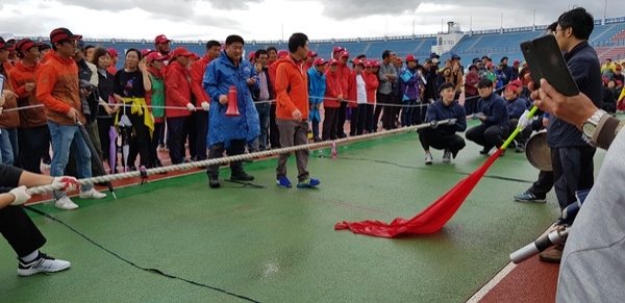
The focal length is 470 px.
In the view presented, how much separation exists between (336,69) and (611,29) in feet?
119

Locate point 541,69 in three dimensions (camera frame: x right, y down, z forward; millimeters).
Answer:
(681, -245, 1412)

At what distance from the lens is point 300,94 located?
222 inches

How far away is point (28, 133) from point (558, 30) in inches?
218

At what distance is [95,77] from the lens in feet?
18.6

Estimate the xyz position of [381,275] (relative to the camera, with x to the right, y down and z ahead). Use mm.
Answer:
(480, 859, 3285)

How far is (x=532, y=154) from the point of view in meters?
4.86

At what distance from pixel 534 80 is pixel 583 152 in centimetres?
221

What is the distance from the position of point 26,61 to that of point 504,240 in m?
5.46

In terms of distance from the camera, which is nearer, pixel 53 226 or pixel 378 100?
pixel 53 226

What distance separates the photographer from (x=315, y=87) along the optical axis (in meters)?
8.63

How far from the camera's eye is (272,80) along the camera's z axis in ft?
26.5

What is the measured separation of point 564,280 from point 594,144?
48 centimetres

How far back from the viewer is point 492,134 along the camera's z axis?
7730 mm

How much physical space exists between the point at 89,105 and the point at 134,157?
1.75 metres

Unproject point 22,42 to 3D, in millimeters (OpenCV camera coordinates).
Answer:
(-3288, -1240, 5371)

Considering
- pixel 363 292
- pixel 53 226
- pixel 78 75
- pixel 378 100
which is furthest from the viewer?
pixel 378 100

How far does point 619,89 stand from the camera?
14.9 m

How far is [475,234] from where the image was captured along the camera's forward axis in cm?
413

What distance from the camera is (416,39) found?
47.2 metres

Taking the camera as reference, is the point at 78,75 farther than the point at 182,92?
No

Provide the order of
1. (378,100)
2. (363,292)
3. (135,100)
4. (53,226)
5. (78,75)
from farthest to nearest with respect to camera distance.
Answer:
(378,100), (135,100), (78,75), (53,226), (363,292)
